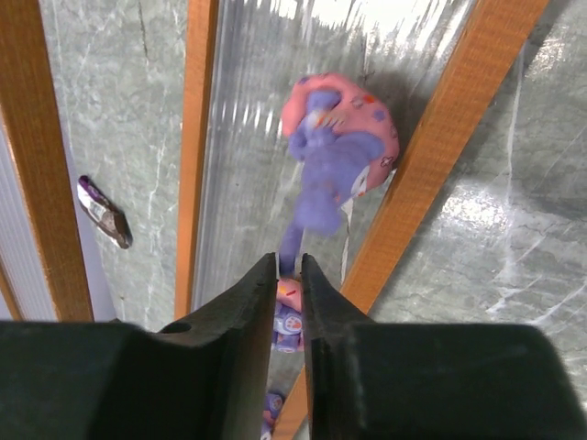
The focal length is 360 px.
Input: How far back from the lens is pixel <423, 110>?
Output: It's about 172 mm away.
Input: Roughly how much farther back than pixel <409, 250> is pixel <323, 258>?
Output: It's 48 mm deeper.
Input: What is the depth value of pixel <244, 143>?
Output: Maybe 266 mm.
